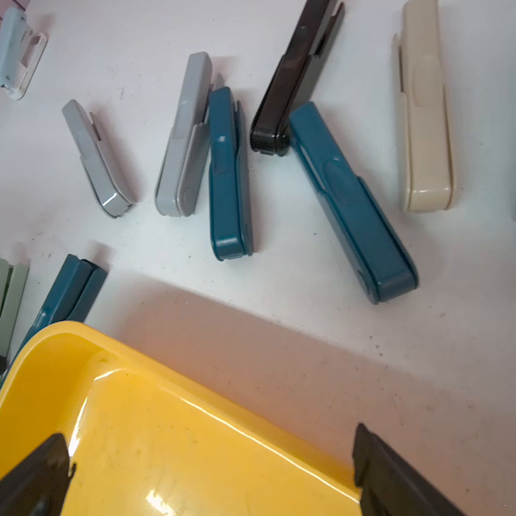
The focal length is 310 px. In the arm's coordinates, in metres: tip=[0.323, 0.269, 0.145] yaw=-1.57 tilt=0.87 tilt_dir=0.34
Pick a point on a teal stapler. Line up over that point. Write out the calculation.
Teal stapler: pixel (70, 295)
Spot straight below the gripper: (275, 431)
Offset right in the image ≈ -0.193 m
Offset up in the image ≈ 0.093 m
Image right, in the arm's axes = (cos(yaw), sin(yaw)) = (cos(-1.57), sin(-1.57)) = (0.001, -1.000)
Image up, in the arm's axes = (-sin(yaw), cos(yaw)) = (1.000, 0.001)
Move = offset right × image right + offset up × image up = -0.193 × (0.001, -1.000) + 0.093 × (1.000, 0.001) = (0.093, 0.193) m
Goal = tip + move = (0.323, 0.269) + (0.093, 0.193) = (0.416, 0.462) m
Distance to move = √(0.093² + 0.193²) = 0.214 m
Lined up to begin with (within 0.02 m)? 0.214 ≥ 0.02, so no
